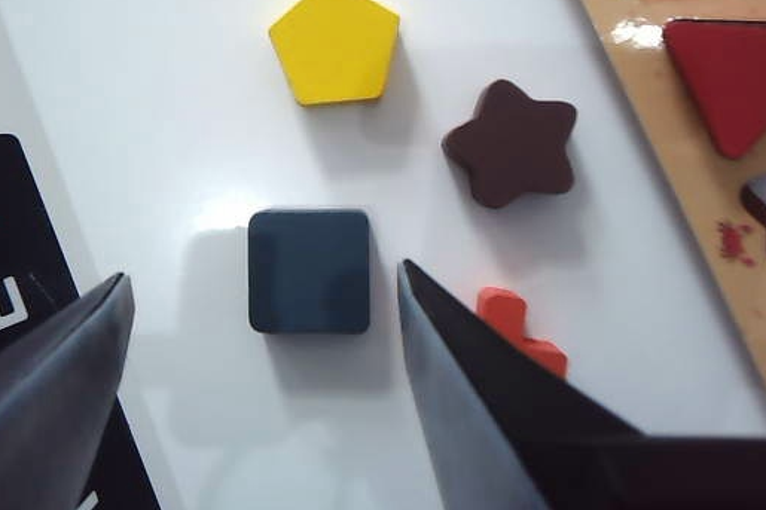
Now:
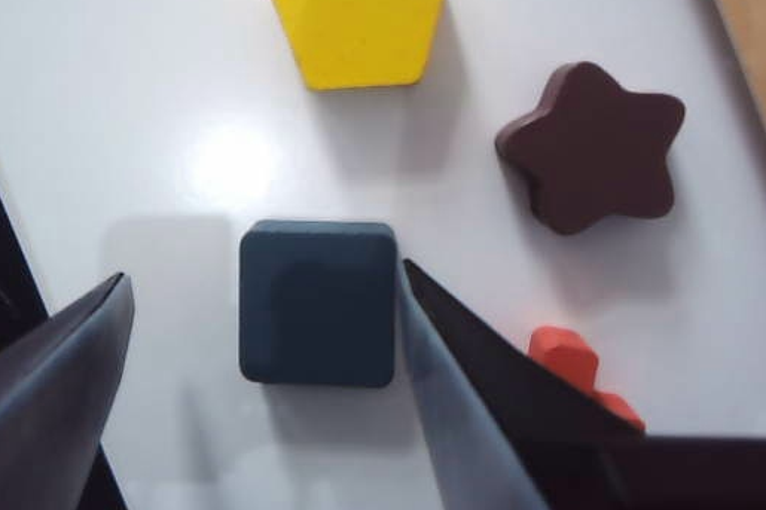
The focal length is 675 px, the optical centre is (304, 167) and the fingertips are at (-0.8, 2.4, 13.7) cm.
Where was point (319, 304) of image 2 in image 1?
[311, 267]
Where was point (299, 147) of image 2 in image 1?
[292, 150]
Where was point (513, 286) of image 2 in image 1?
[461, 254]
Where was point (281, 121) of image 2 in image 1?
[278, 130]
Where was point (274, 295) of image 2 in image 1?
[276, 263]
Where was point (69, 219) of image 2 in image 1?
[114, 215]
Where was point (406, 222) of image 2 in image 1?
[377, 206]
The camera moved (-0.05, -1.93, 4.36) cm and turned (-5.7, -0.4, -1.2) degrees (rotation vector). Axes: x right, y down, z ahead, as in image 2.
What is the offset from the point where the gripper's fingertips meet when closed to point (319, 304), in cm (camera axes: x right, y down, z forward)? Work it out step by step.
Match in image 1: (311, 267)
Lens distortion: small
With the camera's turn undone = (311, 267) rotated by (5.7, 0.4, 1.2) degrees = (314, 199)
Disparity in y = 199 - 304 = -105 px
Pixels from centre = 199 - 167 = 32 px
Depth = (focal length * move down - pixels from centre * move ahead) / disparity = (675 * (-1.93) - 32 * 4.36) / (-105) = (-1302.75 - 139.52) / (-105) = -1442.27 / (-105) = 13.7 cm
Right of the camera = (x - centre x) * depth / focal length = (319 - 304) * 13.7 / 675 = 0.3 cm
Down from the camera = (y - centre y) * depth / focal length = (304 - 167) * 13.7 / 675 = 2.8 cm
From the fingertips = (right, down, depth) - fingertips = (0.3, 2.8, 13.7) - (-0.8, 2.4, 13.7) = (1.1, 0.4, 0.0) cm
Would closing now pinch that exact spot? yes
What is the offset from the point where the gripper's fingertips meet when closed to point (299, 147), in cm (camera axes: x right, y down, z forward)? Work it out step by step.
Match in image 1: (292, 150)
Lens distortion: small
With the camera's turn undone = (292, 150) rotated by (5.7, 0.4, 1.2) degrees = (298, 82)
Disparity in y = 82 - 147 = -65 px
Pixels from centre = 82 - 167 = -85 px
Depth = (focal length * move down - pixels from centre * move ahead) / disparity = (675 * (-1.93) - (-85) * 4.36) / (-65) = (-1302.75 - (-370.6)) / (-65) = -932.15 / (-65) = 14.3 cm
Right of the camera = (x - centre x) * depth / focal length = (299 - 304) * 14.3 / 675 = -0.1 cm
Down from the camera = (y - centre y) * depth / focal length = (147 - 167) * 14.3 / 675 = -0.4 cm
From the fingertips = (right, down, depth) - fingertips = (-0.1, -0.4, 14.3) - (-0.8, 2.4, 13.7) = (0.7, -2.8, 0.6) cm
Would closing now pinch that exact spot? no
